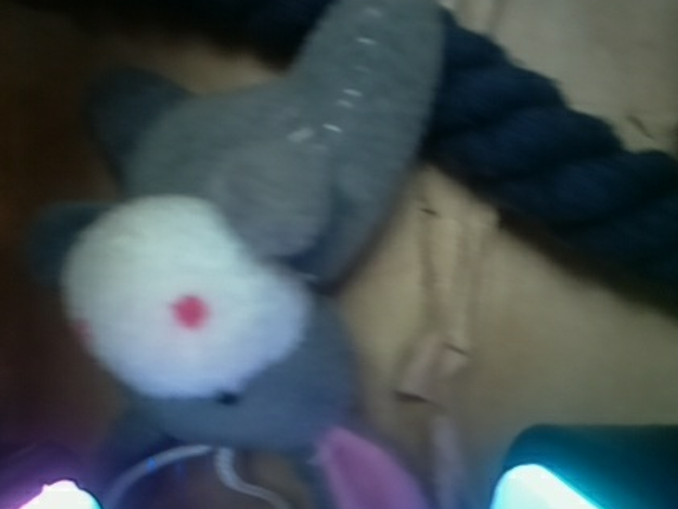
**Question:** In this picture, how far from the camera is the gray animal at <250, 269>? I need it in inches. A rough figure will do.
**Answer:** 3 in.

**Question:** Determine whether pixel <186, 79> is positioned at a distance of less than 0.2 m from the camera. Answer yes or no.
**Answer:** Yes

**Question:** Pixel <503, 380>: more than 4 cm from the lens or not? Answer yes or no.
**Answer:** Yes

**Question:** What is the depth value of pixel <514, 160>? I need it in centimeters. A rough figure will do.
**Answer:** Roughly 9 cm from the viewpoint.

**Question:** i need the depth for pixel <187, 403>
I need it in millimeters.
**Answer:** Approximately 82 mm.

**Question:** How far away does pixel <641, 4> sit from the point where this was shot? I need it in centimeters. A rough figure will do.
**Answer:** Roughly 10 cm.

